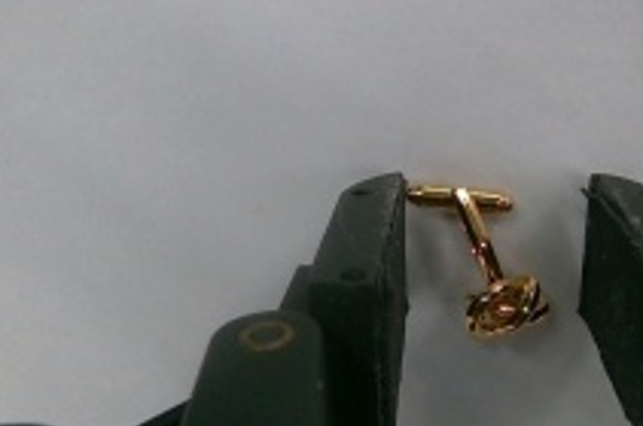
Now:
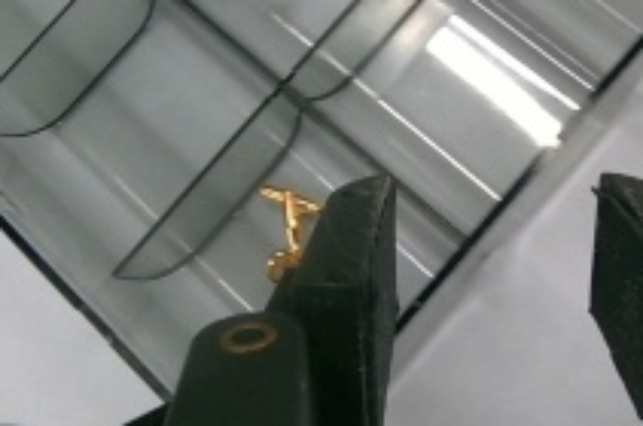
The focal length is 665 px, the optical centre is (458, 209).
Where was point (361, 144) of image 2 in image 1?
out of view
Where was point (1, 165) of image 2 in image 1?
out of view
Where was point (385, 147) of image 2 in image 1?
out of view
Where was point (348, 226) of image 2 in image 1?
on the gripper
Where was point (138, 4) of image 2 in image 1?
out of view
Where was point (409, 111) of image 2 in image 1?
out of view
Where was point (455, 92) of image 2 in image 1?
out of view
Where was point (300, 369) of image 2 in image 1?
on the gripper
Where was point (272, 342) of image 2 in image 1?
on the gripper
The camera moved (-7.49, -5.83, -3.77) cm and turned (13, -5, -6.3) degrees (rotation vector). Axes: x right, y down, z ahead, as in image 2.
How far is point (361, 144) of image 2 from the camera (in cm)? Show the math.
In image 1: out of view, so can't triangulate
Depth by eye ≈ 17.3 cm
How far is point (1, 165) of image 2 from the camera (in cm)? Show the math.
In image 1: out of view, so can't triangulate
Depth by eye ≈ 18.6 cm
